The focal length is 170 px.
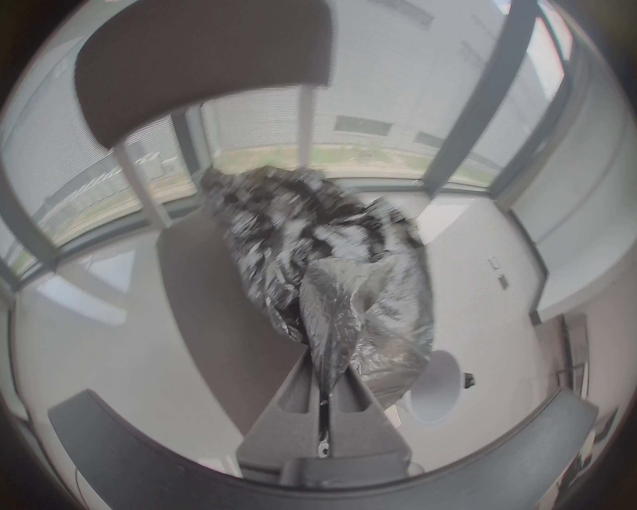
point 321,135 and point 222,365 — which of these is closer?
point 222,365

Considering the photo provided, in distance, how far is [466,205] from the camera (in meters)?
1.297

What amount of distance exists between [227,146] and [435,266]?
122.0cm

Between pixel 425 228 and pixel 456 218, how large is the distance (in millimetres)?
470

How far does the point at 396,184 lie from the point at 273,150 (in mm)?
820

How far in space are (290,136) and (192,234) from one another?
687 millimetres

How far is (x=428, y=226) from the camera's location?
1010mm

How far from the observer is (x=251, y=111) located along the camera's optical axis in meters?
0.531

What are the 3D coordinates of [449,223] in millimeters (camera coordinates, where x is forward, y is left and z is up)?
(1084, -975, 246)

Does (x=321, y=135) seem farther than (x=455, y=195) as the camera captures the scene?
No

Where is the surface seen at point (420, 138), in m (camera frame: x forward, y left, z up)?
(0.855, -0.643, 0.749)

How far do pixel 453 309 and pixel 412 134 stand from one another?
1034 mm

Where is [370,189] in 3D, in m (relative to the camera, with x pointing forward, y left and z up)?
(1.021, -0.325, 0.428)

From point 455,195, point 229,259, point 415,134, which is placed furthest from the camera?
point 455,195

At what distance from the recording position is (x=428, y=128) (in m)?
0.795

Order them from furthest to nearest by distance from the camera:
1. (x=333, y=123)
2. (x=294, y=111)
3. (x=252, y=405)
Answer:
(x=333, y=123)
(x=294, y=111)
(x=252, y=405)

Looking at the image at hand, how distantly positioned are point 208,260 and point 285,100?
709 mm

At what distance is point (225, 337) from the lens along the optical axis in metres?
0.180

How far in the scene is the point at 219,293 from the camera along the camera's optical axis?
205 mm

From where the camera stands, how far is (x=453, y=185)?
1291 mm

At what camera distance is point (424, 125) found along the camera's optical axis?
2.524 feet

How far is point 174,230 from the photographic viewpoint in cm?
24.0

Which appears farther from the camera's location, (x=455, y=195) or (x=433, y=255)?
(x=455, y=195)
